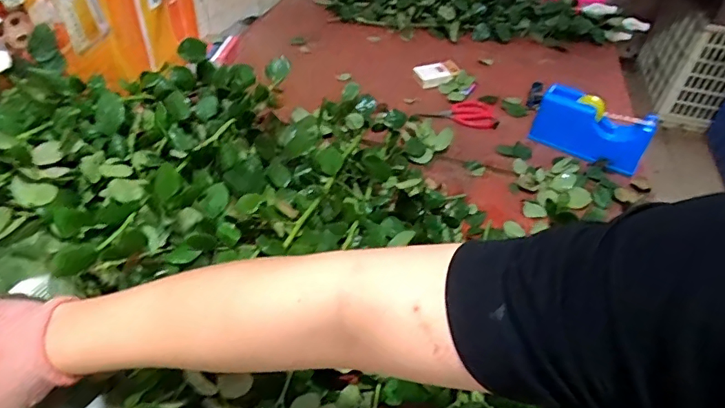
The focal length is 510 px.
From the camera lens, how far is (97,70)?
2.774 feet

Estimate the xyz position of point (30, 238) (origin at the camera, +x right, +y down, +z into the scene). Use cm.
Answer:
(-35.4, 3.7, 54.3)

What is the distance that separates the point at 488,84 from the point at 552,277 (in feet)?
3.783

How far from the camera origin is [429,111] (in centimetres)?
111.2

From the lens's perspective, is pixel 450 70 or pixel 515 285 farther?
pixel 450 70

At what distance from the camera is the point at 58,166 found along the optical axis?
581 millimetres

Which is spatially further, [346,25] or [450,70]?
[346,25]

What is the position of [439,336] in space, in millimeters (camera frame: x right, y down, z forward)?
(39, 67, 258)

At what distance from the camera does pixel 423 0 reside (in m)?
1.518

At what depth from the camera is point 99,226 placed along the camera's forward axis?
0.550m

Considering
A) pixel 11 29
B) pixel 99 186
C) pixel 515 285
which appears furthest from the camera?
pixel 11 29

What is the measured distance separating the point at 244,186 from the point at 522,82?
89.2cm

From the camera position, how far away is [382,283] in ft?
0.919

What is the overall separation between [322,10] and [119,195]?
3.522 ft

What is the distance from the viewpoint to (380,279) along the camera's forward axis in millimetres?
281

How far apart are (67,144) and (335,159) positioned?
1.034 feet

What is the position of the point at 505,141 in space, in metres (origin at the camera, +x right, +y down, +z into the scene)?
(0.285, -0.124, 1.012)

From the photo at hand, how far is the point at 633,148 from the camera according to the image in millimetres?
933

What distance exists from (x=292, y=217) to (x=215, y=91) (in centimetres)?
36.1

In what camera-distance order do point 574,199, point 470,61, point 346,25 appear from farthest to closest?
point 346,25
point 470,61
point 574,199

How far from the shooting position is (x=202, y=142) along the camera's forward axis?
27.03 inches

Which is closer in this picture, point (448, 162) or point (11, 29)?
point (11, 29)

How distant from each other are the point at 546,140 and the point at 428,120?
240 millimetres
